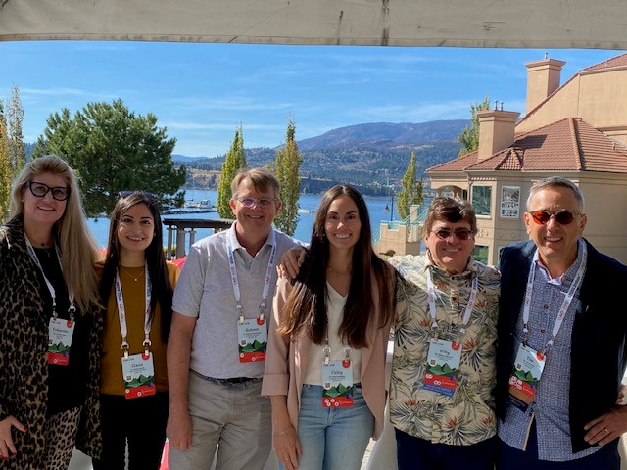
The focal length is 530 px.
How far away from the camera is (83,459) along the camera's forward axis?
2779 millimetres

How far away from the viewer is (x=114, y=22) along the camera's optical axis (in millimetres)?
1834

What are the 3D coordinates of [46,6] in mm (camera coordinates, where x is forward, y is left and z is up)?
(1818, 908, 778)

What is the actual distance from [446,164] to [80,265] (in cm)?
2810

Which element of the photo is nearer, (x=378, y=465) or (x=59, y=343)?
(x=59, y=343)

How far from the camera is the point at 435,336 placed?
6.98ft

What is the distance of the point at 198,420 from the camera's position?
89.7 inches

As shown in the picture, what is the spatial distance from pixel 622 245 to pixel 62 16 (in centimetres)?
2692

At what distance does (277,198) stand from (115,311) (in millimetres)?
870

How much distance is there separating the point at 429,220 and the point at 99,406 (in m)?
1.61

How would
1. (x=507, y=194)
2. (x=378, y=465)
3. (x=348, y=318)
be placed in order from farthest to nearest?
(x=507, y=194), (x=378, y=465), (x=348, y=318)

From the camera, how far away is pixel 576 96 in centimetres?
2661

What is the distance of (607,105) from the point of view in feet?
82.8

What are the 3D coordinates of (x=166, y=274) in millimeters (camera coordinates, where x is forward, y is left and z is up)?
(2459, 678, -183)

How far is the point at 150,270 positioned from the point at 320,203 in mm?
868

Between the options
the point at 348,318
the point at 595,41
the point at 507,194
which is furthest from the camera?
the point at 507,194

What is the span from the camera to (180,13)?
5.89 feet

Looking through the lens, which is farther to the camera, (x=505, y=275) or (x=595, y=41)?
(x=505, y=275)

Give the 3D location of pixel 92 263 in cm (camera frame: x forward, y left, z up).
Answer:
(236, 97, -13)

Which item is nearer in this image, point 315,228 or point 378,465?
point 315,228

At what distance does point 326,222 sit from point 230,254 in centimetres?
46

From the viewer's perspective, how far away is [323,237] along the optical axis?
2.19 m

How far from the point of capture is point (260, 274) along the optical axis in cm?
231
